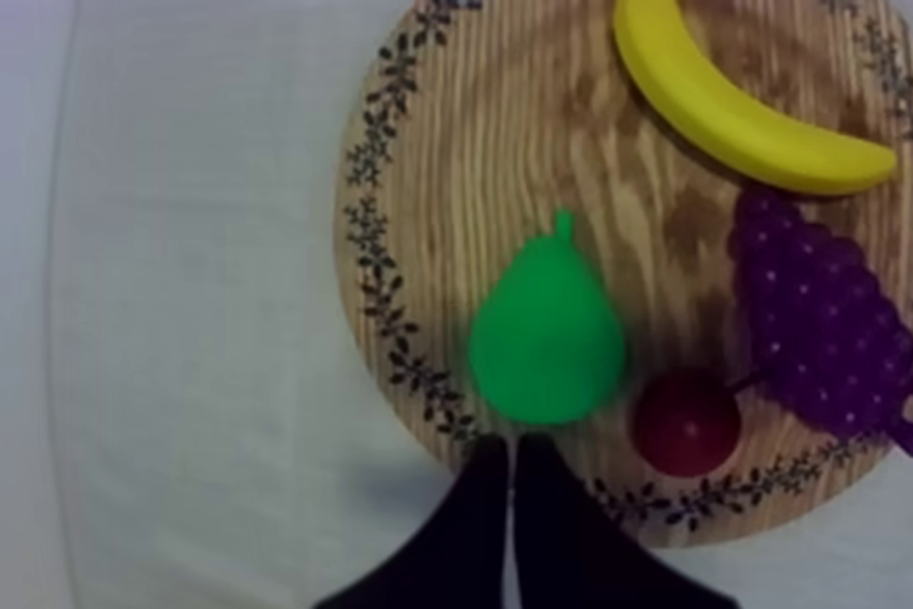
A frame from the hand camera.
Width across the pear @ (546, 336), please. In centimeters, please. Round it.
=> 7
